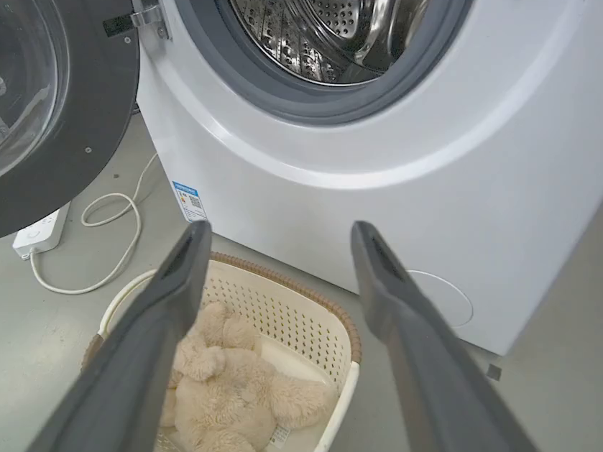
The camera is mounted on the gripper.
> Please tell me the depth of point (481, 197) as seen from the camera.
~354 mm
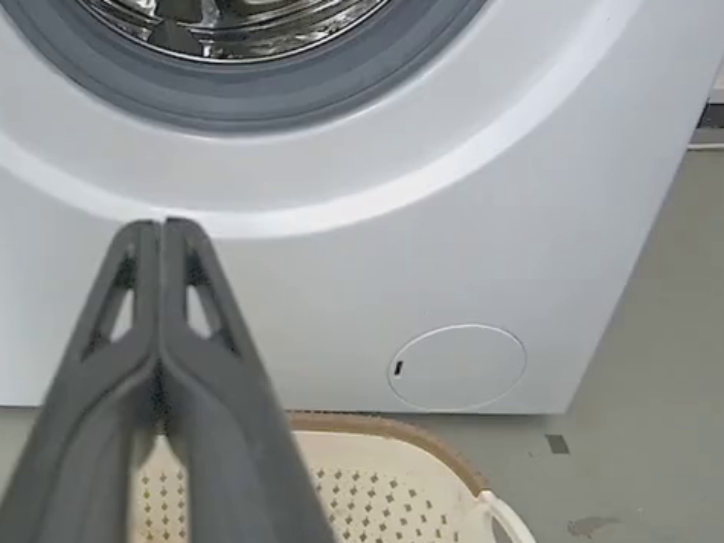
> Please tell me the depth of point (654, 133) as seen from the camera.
~538 mm
